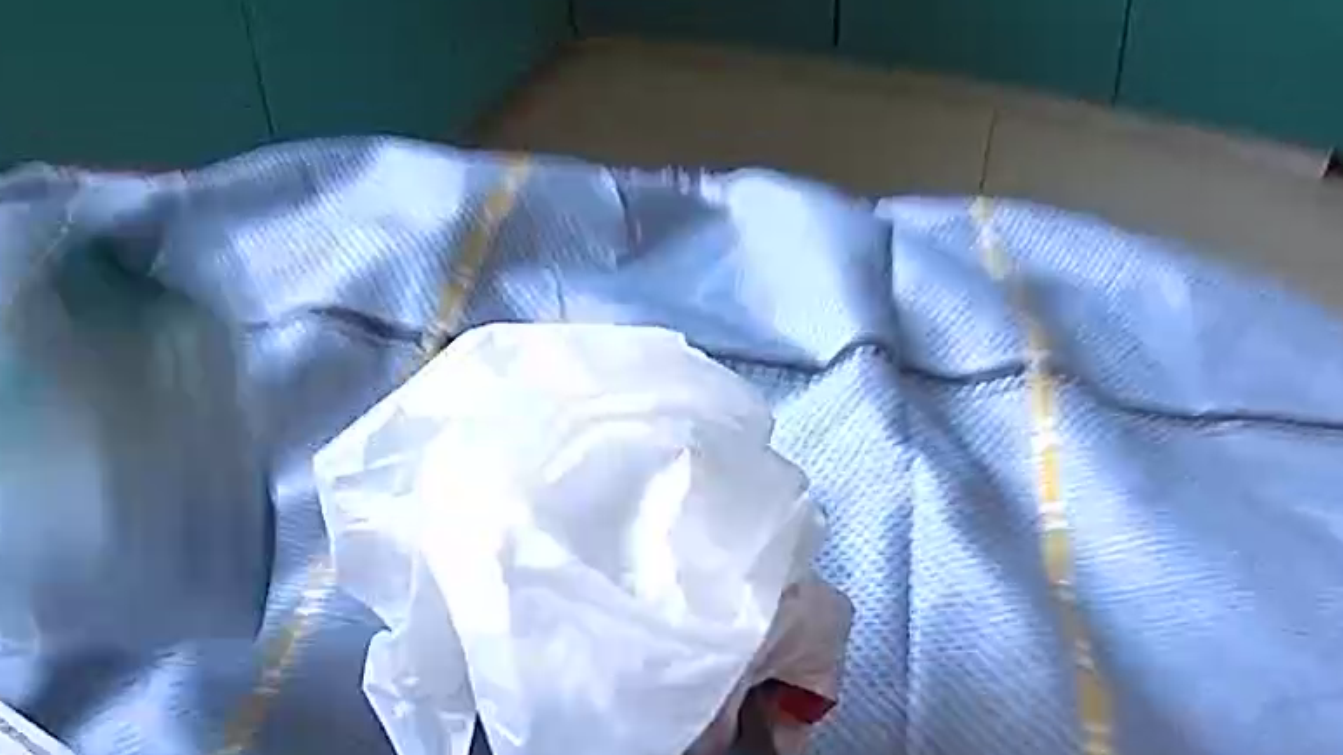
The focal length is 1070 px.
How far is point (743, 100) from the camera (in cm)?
147.7
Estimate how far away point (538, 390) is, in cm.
12.6
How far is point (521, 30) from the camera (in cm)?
144.9
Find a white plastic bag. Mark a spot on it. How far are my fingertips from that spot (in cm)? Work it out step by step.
Where the fingertips would meet: at (637, 726), depth ≈ 12.9 cm
White plastic bag: at (569, 522), depth ≈ 11.2 cm
Ahead = object depth − fingertip depth = 11.2 − 12.9 = -1.7 cm
Right of the fingertips ≈ -0.7 cm
Down from the fingertips ≈ -2.7 cm
Total distance = √(ahead² + right² + down²) = √((-1.7)² + (-0.7)² + (-2.7)²) = 3.3 cm
